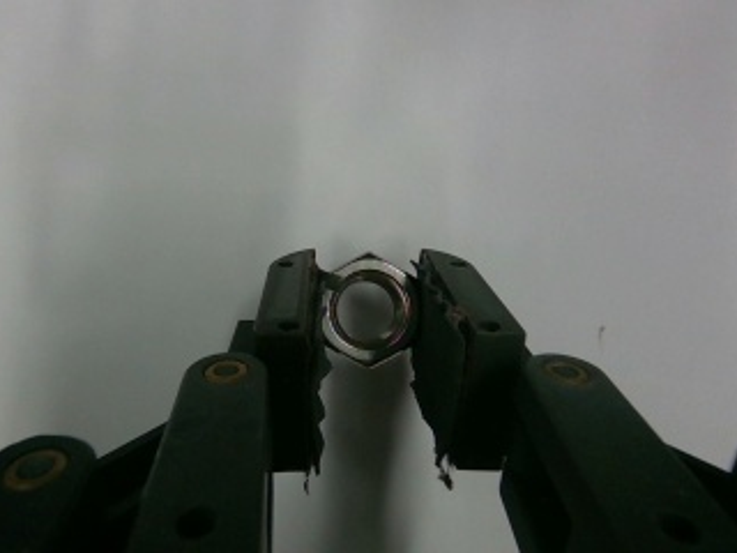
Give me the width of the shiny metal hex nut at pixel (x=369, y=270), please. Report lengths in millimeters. 18 mm.
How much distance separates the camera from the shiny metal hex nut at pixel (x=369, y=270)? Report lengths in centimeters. 9.6 cm.
